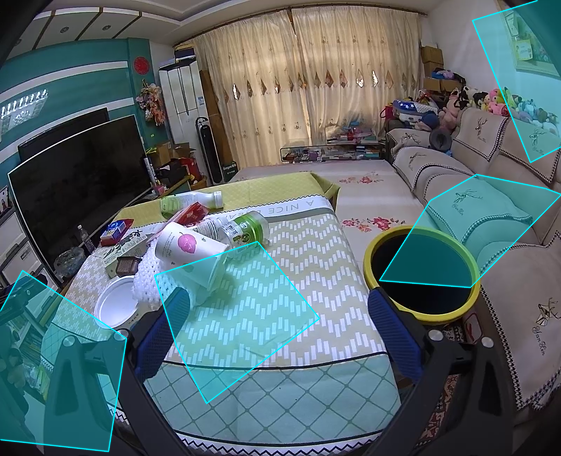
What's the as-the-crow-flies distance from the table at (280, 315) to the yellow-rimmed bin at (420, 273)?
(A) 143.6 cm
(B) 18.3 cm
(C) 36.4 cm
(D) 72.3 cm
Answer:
(C) 36.4 cm
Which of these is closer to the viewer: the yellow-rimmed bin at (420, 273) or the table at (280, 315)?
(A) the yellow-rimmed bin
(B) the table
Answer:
(B) the table
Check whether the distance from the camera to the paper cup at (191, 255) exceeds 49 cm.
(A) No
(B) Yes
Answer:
(A) No
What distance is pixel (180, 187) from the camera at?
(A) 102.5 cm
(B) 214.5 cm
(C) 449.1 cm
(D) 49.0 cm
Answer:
(B) 214.5 cm
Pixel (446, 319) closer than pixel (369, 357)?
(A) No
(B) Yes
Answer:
(A) No
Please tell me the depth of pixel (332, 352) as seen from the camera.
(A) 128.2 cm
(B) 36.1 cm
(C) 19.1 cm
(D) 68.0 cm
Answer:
(C) 19.1 cm
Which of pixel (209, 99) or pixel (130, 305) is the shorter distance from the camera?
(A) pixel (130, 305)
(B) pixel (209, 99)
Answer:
(A) pixel (130, 305)
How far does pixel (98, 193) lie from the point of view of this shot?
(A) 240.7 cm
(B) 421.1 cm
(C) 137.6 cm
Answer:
(C) 137.6 cm
